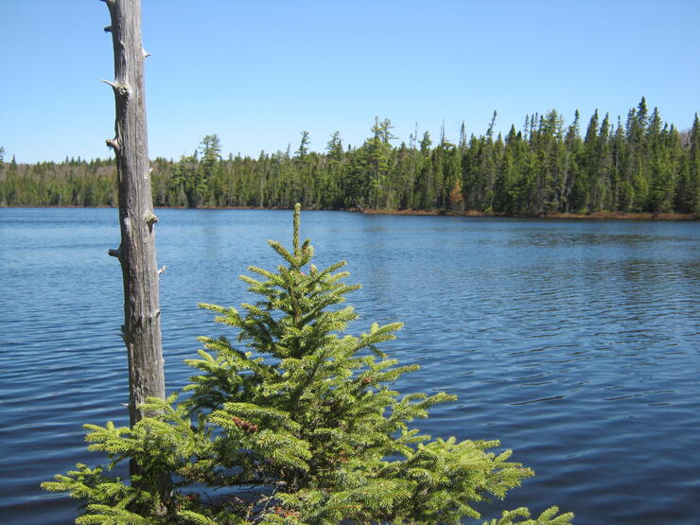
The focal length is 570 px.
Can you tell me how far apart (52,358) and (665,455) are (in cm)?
1263

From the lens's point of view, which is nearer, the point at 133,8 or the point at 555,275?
the point at 133,8

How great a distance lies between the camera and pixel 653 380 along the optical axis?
41.1 feet

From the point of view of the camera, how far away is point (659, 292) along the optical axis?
25.3m

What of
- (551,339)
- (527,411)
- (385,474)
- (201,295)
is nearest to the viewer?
(385,474)

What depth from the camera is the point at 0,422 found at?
9344 mm

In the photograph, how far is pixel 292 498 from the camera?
371cm

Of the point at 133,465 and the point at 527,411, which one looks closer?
the point at 133,465

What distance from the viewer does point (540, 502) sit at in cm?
708

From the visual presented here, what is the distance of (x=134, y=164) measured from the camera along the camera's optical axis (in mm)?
4586

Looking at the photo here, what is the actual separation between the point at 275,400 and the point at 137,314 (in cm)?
136

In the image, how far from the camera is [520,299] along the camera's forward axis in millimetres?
23297

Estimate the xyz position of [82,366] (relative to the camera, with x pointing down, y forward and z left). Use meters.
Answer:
(2.32, 12.72, 5.95)

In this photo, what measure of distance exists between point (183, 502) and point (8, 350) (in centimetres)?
1186

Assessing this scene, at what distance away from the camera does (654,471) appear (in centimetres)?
803

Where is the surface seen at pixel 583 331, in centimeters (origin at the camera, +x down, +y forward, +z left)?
(212, 1755, -717)

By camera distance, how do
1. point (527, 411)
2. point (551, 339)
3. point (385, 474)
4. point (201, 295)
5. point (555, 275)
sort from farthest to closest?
1. point (555, 275)
2. point (201, 295)
3. point (551, 339)
4. point (527, 411)
5. point (385, 474)

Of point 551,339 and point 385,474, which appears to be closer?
point 385,474

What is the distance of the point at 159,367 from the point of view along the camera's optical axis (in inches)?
186

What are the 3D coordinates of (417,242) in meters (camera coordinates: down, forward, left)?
(-1.84, 53.00, -6.28)

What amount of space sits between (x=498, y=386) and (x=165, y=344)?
8273 millimetres

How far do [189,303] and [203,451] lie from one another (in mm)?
17378

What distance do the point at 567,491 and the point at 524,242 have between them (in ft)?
157
